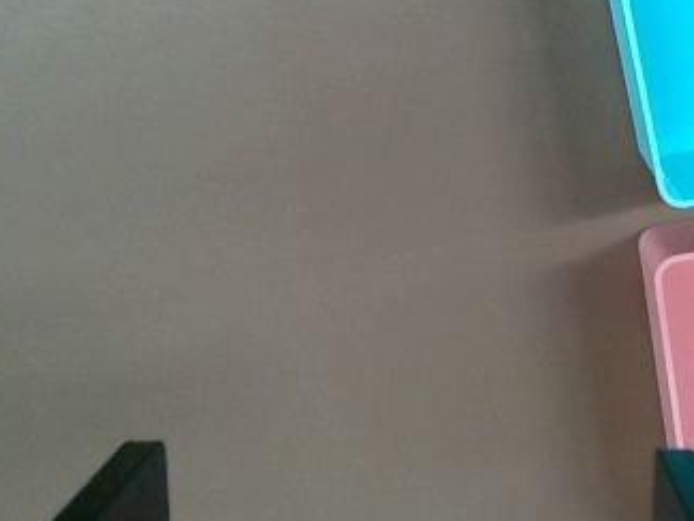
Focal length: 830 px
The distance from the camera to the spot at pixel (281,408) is 631 millimeters.
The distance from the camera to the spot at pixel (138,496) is 149 millimeters.
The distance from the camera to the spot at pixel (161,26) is 566 millimeters.
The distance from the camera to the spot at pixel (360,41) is 548 millimeters.
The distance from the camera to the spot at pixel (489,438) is 614 millimeters.
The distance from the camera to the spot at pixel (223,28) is 560 millimeters.
